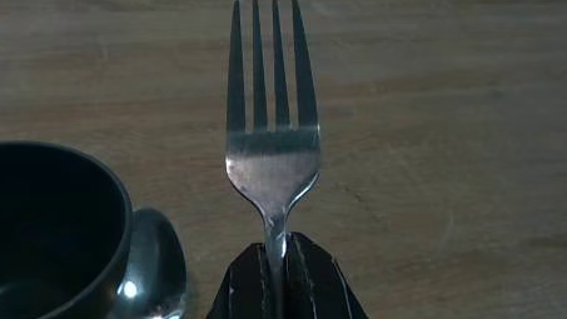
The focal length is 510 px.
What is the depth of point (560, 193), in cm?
32.2
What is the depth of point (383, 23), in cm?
50.4
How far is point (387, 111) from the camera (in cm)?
37.6
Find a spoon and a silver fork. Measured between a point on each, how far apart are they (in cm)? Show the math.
Spoon: pixel (148, 309), depth ≈ 20.9 cm
Silver fork: pixel (270, 165), depth ≈ 11.9 cm
Gap across the image ≈ 7.0 cm
Depth gap = 20.9 − 11.9 = 9.0 cm
Total distance = √(gap across the image² + depth gap²) = √(7.0² + 9.0²) = 11.4 cm
